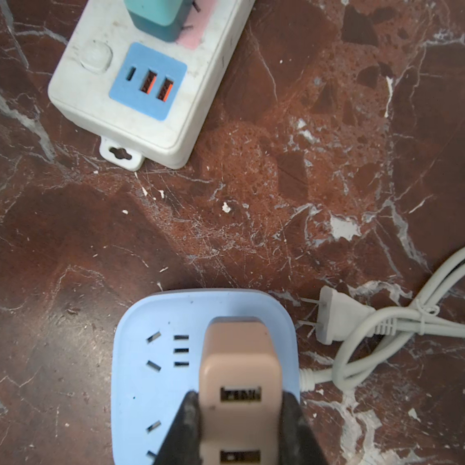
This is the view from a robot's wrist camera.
What's the actual width across the blue socket block seen at (149, 79)?
A) 3 cm B) 6 cm C) 2 cm
-> A)
Find the distance between the blue socket block seen at (149, 79) and the camera.
A) 9 cm B) 16 cm
-> B)
